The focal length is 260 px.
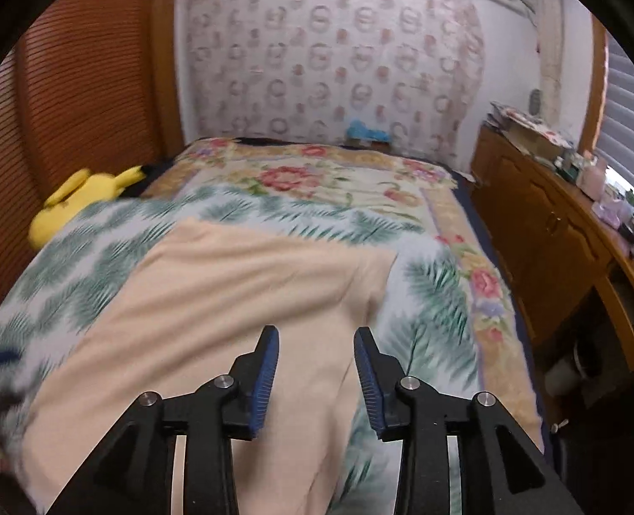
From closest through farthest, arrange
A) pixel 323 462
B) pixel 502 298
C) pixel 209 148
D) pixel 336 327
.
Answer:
pixel 323 462
pixel 336 327
pixel 502 298
pixel 209 148

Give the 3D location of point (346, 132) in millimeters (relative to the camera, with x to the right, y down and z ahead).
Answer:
(229, -962, 1835)

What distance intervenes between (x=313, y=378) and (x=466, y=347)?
0.15m

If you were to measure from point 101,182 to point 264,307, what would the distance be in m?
0.86

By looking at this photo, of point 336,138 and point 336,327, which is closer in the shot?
point 336,327

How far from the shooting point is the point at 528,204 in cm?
104.1

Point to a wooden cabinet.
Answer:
(546, 240)

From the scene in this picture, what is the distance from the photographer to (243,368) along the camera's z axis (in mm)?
85

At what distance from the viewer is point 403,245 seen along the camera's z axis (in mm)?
308

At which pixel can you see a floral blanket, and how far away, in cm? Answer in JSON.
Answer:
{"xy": [323, 181], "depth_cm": 104.2}

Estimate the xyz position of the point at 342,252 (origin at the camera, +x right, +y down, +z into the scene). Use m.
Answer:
(0.025, -0.006, 0.259)

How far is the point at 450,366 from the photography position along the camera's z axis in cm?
19.1

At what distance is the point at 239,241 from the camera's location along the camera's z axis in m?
0.28

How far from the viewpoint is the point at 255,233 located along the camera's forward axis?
29.3cm

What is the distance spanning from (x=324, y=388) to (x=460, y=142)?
2.16 m

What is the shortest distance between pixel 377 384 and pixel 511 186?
1703 mm

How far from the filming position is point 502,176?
1.32 metres

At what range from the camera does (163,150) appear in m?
1.18

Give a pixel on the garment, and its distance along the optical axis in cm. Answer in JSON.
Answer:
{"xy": [221, 307], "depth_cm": 21.4}

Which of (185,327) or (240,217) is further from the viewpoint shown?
(240,217)
